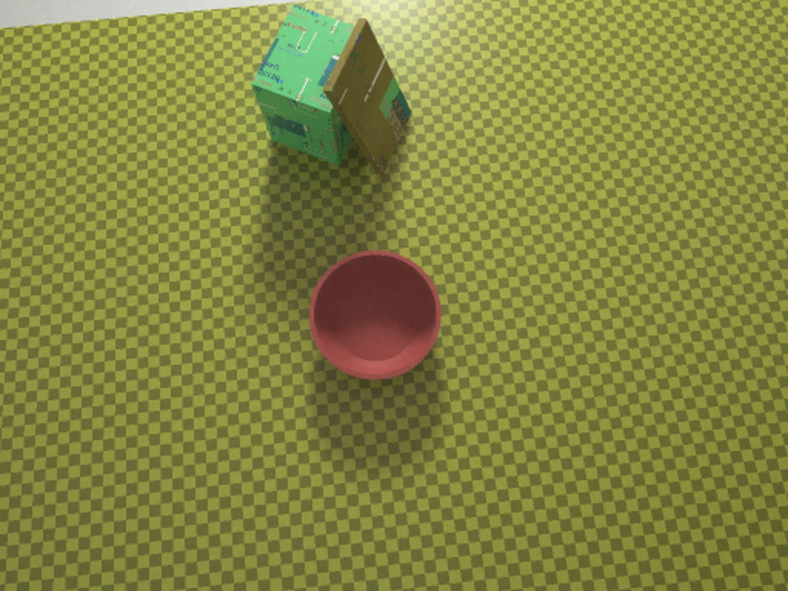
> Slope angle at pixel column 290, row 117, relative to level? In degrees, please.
Roughly 90°
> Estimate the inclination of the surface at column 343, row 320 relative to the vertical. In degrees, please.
Roughly 88°
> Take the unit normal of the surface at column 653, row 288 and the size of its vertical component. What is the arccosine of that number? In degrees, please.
Roughly 0°
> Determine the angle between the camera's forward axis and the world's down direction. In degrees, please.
Roughly 15°
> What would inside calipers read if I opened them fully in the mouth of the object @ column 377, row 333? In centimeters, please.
Roughly 8.9 centimetres
